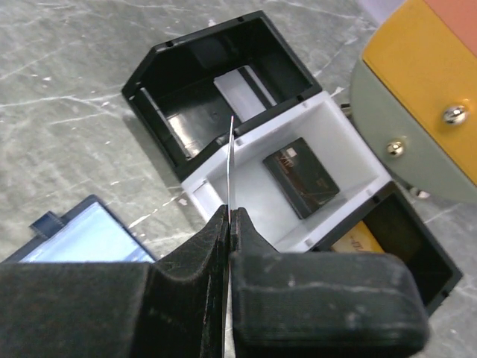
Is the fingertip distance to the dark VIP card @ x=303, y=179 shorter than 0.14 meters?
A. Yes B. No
B.
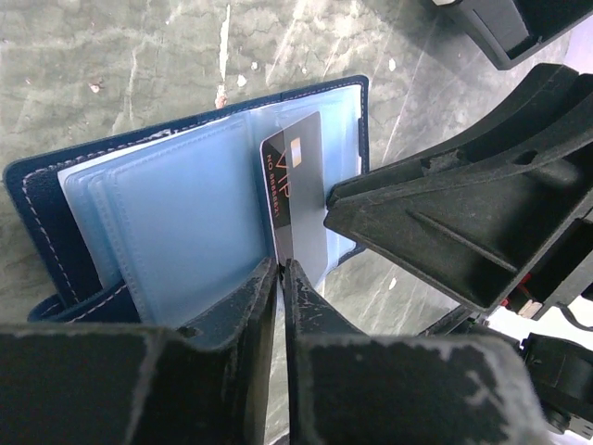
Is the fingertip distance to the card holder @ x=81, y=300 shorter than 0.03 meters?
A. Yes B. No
B.
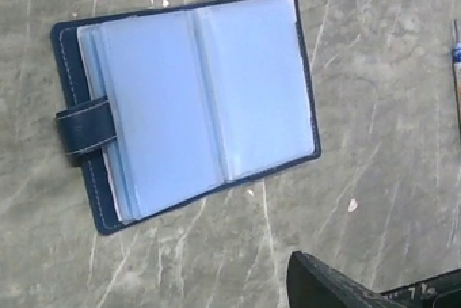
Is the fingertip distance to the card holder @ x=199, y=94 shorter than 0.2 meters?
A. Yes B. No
A.
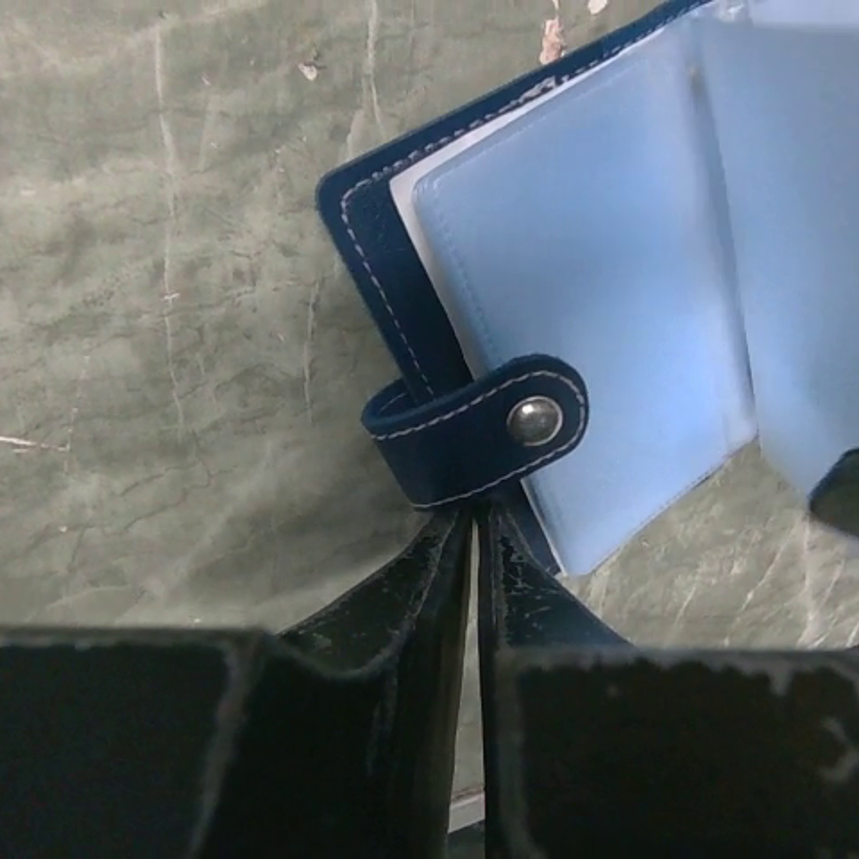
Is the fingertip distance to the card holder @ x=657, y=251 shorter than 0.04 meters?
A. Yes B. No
B.
